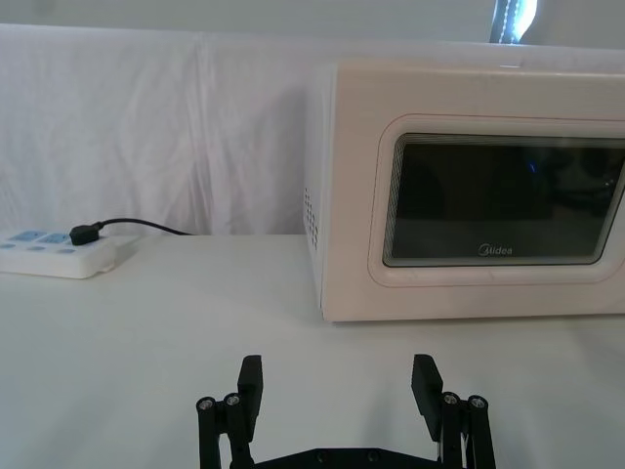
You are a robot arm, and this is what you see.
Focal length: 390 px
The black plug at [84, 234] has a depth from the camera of 505 mm.
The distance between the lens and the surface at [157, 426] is 278 mm.
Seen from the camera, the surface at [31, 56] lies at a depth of 570 mm.
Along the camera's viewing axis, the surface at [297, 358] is 353 mm out.
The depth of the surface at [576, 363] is 350 mm.
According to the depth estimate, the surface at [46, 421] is 279 mm from the camera.
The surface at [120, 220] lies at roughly 620 mm from the camera.
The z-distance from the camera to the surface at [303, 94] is 624 mm.
